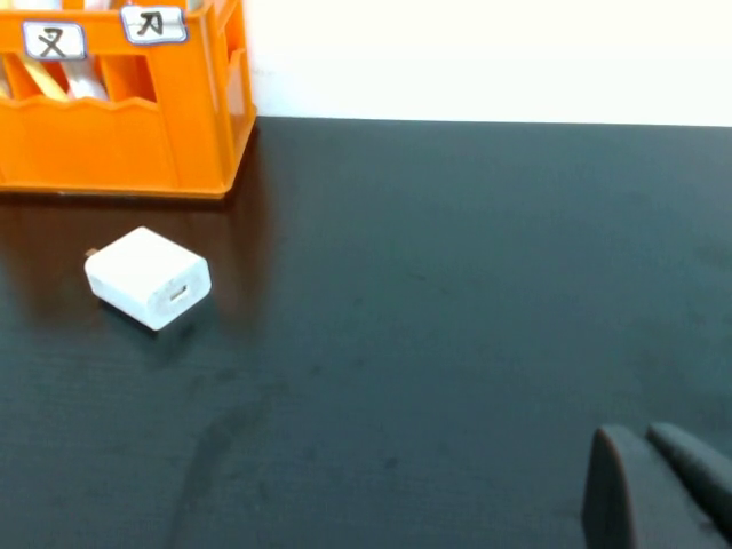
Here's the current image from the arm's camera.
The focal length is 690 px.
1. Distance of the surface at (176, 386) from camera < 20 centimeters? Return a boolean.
False
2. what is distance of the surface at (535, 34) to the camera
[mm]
~581 millimeters
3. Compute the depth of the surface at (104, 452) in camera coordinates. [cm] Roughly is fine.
~35 centimeters
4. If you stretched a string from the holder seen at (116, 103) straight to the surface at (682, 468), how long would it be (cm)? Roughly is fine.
~45 centimeters
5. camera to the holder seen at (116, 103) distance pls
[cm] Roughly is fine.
~47 centimeters
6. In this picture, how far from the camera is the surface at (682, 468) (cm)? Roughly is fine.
~10 centimeters
